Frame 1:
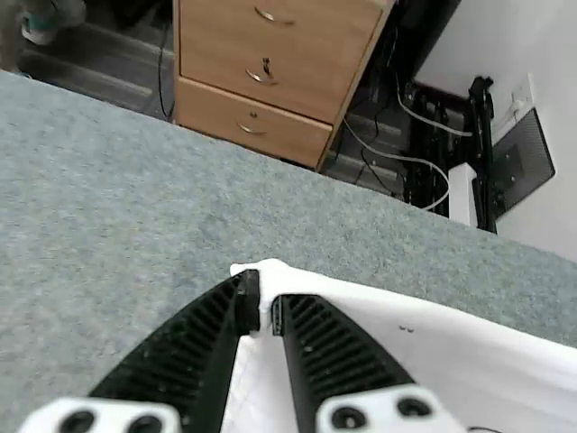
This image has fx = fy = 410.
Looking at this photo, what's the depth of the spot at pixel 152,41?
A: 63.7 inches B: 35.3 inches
A: 63.7 inches
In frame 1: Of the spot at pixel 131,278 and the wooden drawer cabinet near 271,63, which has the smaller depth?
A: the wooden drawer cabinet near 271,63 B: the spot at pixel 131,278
B: the spot at pixel 131,278
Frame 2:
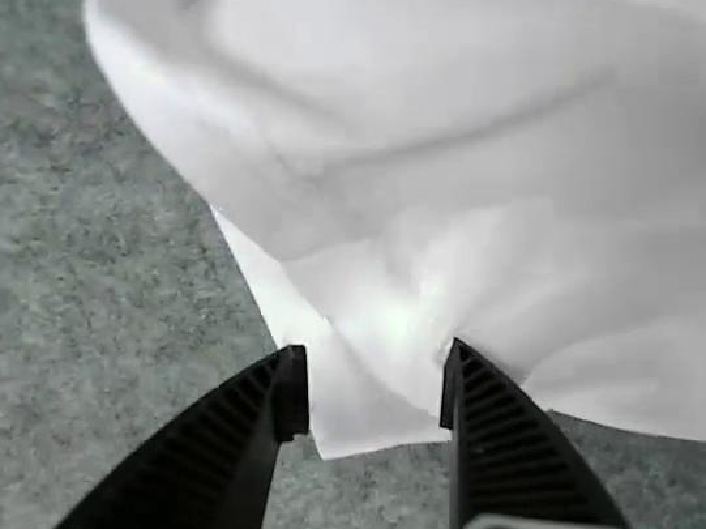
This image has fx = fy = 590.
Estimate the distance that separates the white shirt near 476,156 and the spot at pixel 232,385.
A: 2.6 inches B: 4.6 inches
A: 2.6 inches
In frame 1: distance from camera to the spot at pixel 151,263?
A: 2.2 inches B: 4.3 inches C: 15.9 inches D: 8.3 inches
C: 15.9 inches
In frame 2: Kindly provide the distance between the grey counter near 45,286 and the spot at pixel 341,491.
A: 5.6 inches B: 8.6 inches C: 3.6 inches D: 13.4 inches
C: 3.6 inches
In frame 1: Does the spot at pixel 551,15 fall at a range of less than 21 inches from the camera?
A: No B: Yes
A: No
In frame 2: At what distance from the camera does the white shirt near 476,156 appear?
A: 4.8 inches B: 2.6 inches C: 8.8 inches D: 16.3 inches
A: 4.8 inches
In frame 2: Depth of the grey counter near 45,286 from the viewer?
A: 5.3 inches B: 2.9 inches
A: 5.3 inches
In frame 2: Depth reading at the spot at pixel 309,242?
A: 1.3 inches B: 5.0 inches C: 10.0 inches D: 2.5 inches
B: 5.0 inches
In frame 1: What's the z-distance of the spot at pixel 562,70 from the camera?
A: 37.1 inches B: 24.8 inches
A: 37.1 inches
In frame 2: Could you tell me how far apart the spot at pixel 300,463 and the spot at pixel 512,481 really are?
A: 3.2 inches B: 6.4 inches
A: 3.2 inches
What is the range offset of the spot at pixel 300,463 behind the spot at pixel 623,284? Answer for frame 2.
0.8 inches.
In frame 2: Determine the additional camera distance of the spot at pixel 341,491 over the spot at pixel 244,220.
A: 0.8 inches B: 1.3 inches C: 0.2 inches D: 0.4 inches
B: 1.3 inches
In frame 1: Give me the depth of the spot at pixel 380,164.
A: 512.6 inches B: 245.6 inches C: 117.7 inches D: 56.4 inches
D: 56.4 inches
